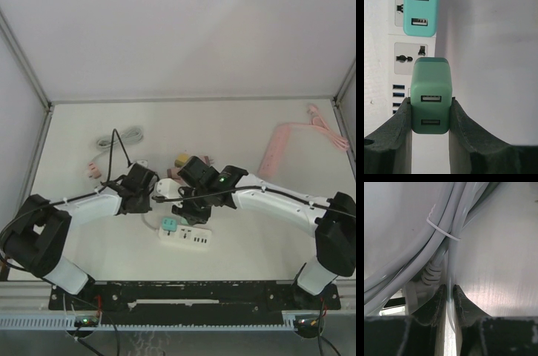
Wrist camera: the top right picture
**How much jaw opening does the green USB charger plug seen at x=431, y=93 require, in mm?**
Approximately 25 millimeters.

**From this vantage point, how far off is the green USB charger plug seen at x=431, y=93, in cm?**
Approximately 12.1 centimeters.

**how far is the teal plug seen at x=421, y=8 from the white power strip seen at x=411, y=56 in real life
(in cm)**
Approximately 5.1 centimeters.

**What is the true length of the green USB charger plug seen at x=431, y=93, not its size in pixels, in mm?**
Approximately 53 millimeters.

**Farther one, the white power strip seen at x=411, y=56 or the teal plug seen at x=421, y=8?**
The white power strip.

